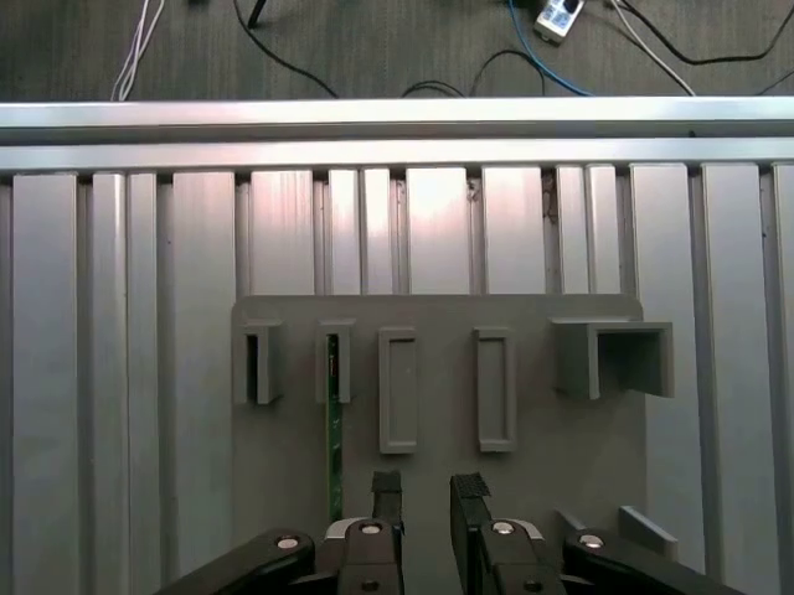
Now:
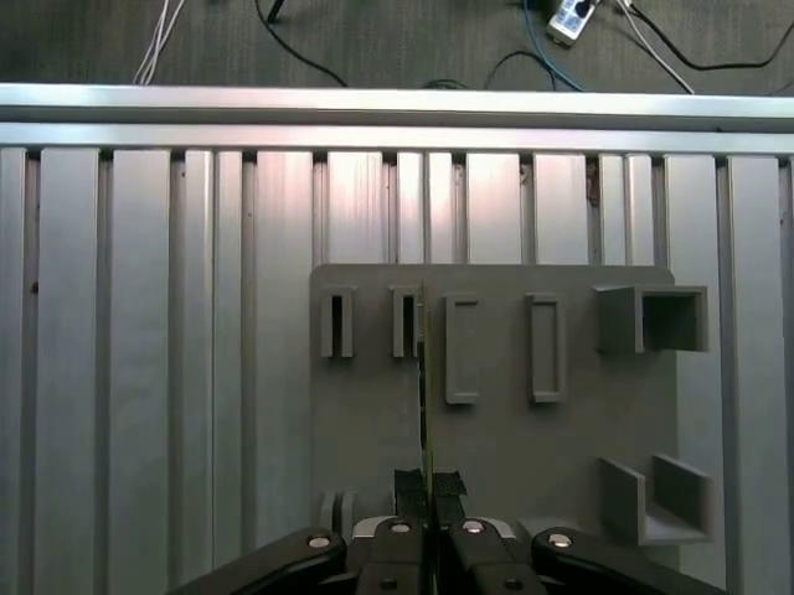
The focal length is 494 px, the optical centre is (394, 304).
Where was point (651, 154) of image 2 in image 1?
[615, 163]
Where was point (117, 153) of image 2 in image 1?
[16, 178]
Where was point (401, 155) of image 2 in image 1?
[333, 172]
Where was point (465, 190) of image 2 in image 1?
[407, 208]
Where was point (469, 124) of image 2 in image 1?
[410, 135]
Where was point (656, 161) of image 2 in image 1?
[621, 171]
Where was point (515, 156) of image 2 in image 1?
[461, 170]
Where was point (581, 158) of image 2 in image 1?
[535, 170]
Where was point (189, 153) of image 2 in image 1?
[97, 176]
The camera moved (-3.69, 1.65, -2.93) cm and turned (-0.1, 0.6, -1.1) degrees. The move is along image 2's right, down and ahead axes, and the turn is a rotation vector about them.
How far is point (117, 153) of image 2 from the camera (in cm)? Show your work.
Same point in image 1: (16, 178)
Lens distortion: small
Corrected for the turn = (16, 178) rotated by (0.1, -0.6, 1.1) degrees = (10, 169)
Disparity in x = 10 − 117 = -107 px
Pixels from centre = 10 − 394 = -384 px
Depth = (focal length × move right − pixels from centre × move ahead) / disparity = (494 × (-3.69) − (-384) × (-2.93)) / (-107) = (-1822.86 − 1125.12) / (-107) = -2947.98 / (-107) = 27.6 cm
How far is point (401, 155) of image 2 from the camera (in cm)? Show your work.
Same point in image 1: (333, 172)
Lens distortion: small
Corrected for the turn = (333, 172) rotated by (0.1, -0.6, 1.1) degrees = (330, 170)
Disparity in x = 330 − 401 = -71 px
Pixels from centre = 330 − 394 = -64 px
Depth = (focal length × move right − pixels from centre × move ahead) / disparity = (494 × (-3.69) − (-64) × (-2.93)) / (-71) = (-1822.86 − 187.52) / (-71) = -2010.38 / (-71) = 28.3 cm
